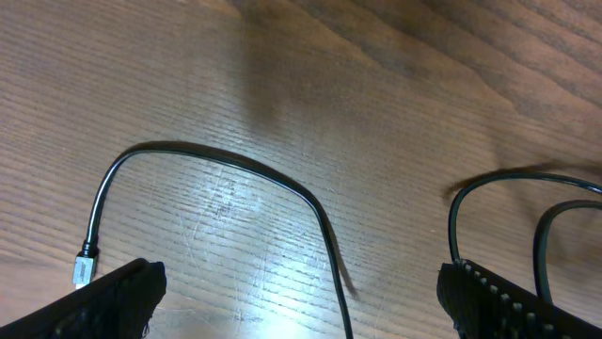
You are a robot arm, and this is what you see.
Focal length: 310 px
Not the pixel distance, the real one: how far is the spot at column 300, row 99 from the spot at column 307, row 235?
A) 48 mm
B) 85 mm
B

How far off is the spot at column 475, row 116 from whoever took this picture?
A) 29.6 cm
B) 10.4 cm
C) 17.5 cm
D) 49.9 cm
C

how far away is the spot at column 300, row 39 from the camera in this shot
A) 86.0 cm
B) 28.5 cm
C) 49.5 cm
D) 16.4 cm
D

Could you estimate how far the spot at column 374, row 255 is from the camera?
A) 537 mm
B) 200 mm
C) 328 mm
B

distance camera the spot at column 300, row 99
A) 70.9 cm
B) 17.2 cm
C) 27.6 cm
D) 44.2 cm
B

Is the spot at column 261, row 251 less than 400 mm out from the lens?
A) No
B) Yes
B

